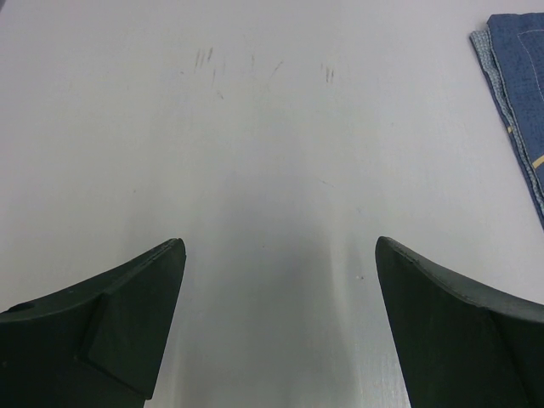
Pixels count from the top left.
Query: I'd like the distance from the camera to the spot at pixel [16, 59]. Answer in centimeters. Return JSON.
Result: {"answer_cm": 24.0}
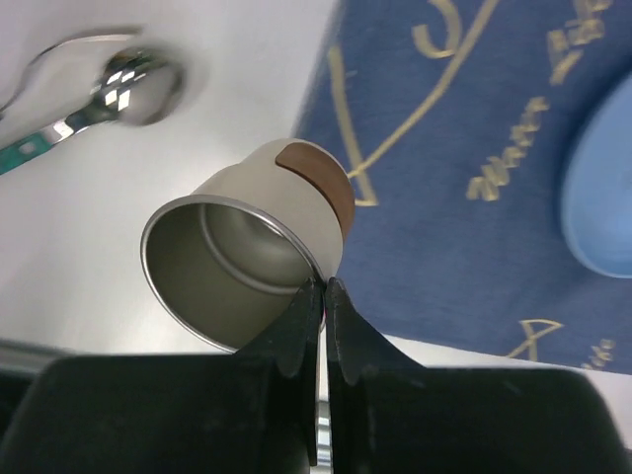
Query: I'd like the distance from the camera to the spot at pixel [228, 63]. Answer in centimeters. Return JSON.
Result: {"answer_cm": 23.6}
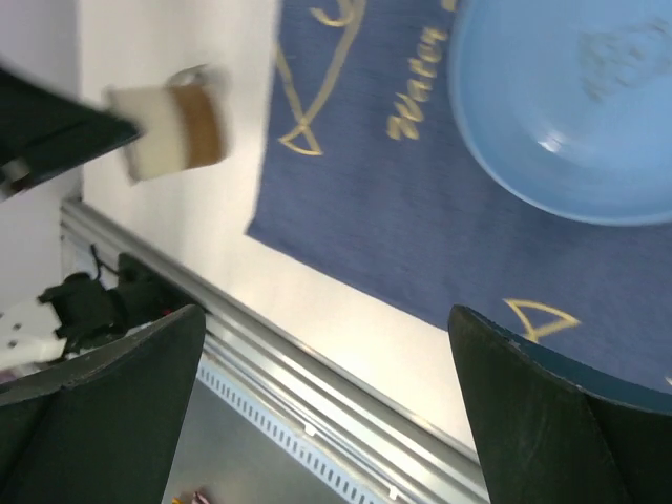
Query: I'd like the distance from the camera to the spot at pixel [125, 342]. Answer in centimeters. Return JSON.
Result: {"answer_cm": 10.4}
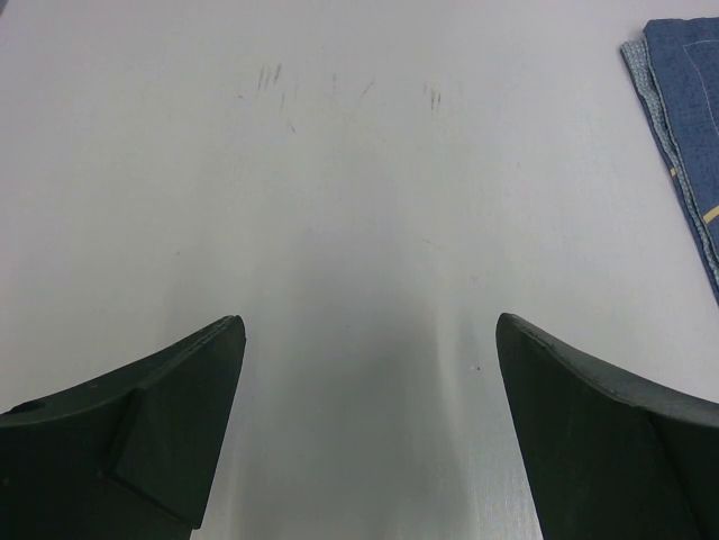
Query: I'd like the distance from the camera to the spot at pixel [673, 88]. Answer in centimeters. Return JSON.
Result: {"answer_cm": 24.0}
